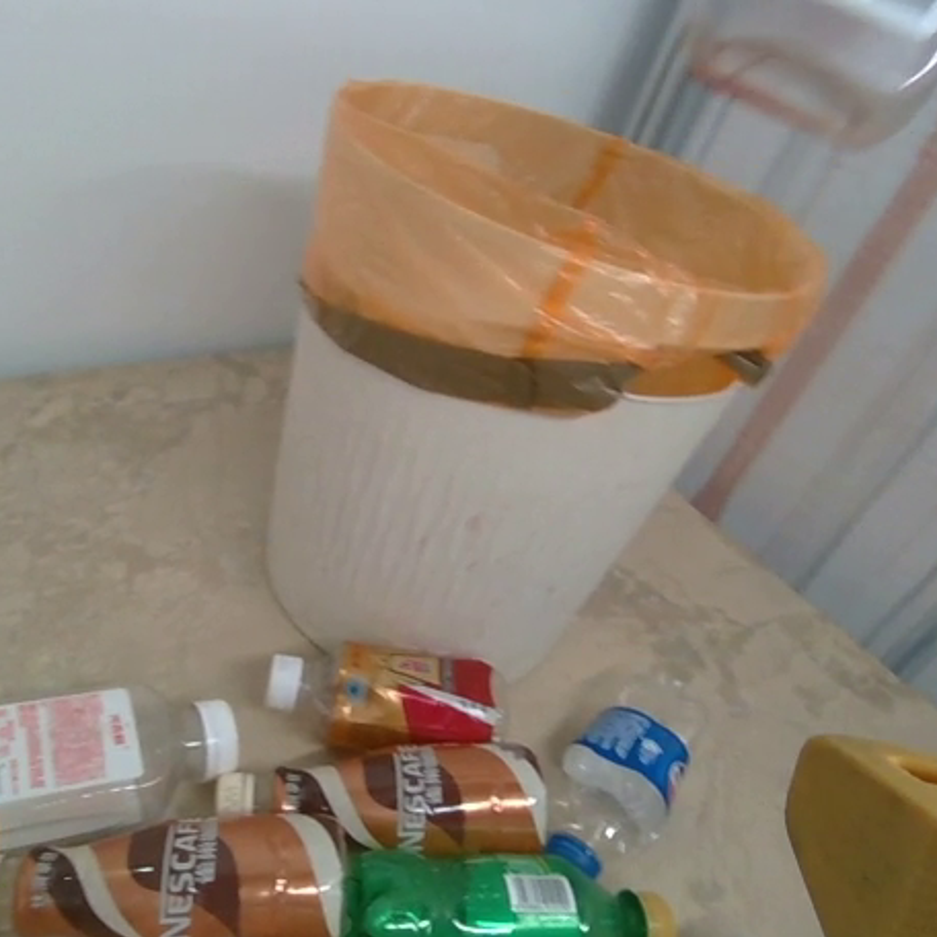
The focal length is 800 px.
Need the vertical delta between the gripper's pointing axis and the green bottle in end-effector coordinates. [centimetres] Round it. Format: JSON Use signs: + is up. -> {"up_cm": -25}
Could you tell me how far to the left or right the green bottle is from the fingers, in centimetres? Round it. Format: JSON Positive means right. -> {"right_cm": 4}
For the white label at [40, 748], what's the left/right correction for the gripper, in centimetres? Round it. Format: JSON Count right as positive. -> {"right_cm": -16}
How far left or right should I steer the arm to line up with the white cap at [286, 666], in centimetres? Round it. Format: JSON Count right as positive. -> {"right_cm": -5}
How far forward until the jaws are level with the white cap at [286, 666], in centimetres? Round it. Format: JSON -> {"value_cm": 29}
